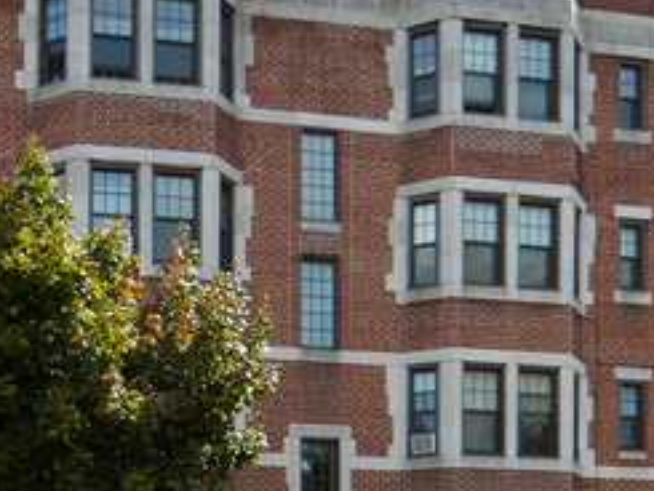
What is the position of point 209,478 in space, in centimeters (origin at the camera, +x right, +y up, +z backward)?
(-140, -279, -1884)

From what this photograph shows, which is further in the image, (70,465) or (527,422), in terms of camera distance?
(527,422)

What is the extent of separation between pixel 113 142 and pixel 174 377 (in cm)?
666

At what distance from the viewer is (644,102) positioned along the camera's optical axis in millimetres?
29571

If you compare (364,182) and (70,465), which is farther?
(364,182)

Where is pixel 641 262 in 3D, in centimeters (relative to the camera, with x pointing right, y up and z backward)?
(569, -32, -2935)

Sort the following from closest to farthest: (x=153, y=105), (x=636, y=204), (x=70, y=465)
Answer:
(x=70, y=465) → (x=153, y=105) → (x=636, y=204)

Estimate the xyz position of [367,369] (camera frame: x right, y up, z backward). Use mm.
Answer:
(667, -2089, -26807)

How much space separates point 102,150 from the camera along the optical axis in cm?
2454

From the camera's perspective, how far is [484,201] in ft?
88.9

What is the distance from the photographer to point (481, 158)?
26.9 m

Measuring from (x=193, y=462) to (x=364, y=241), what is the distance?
919 centimetres

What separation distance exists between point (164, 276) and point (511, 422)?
25.1 feet

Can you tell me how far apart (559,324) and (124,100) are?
826 cm

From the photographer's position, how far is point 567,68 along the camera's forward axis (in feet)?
90.6

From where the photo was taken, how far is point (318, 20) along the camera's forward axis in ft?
89.1

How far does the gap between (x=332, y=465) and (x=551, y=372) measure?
158 inches

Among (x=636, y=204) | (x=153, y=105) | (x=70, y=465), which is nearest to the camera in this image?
(x=70, y=465)

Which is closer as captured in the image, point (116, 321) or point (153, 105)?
point (116, 321)

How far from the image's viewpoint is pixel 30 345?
18.0 meters

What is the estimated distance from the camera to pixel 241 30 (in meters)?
26.7

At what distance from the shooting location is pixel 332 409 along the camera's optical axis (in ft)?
87.1

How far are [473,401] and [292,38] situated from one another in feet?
22.3
